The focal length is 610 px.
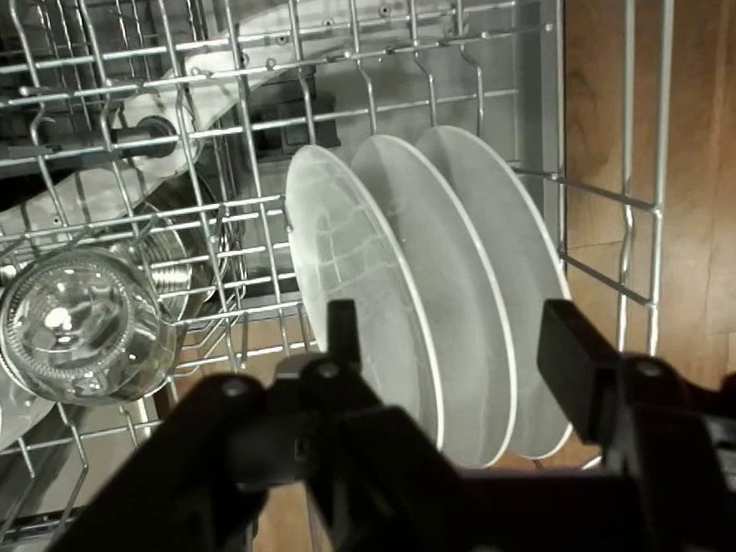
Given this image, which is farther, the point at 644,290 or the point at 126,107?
the point at 644,290

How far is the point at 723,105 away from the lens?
1.08 m

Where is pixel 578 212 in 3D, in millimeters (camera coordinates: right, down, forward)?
(375, -113, 1111)

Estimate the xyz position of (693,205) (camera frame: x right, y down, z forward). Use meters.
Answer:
(0.586, -0.128, 1.128)

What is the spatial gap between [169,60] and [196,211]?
0.11 m

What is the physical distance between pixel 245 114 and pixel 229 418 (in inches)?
12.33

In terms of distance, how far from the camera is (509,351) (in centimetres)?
27.4

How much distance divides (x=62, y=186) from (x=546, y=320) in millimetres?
383

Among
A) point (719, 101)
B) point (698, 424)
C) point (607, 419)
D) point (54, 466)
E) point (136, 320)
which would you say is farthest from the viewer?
point (719, 101)

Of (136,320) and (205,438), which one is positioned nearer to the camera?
(205,438)

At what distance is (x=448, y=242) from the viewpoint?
31.1cm

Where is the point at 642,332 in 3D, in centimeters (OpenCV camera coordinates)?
(52.1, 10.8, 118.5)

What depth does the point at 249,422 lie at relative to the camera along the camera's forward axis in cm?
11.0

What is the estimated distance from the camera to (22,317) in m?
0.28

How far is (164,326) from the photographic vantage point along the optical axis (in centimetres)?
31.9

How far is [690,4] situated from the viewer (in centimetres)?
102.4

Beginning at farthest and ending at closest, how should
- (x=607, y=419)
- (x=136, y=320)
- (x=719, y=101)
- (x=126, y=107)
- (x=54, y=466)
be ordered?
(x=719, y=101)
(x=54, y=466)
(x=126, y=107)
(x=136, y=320)
(x=607, y=419)

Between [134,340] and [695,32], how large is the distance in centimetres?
108.6

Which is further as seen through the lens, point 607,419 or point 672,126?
point 672,126

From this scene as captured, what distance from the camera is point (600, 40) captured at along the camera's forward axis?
102.8 cm

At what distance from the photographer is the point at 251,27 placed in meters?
0.42

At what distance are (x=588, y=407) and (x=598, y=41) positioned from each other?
40.83 inches

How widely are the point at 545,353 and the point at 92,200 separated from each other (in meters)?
0.37
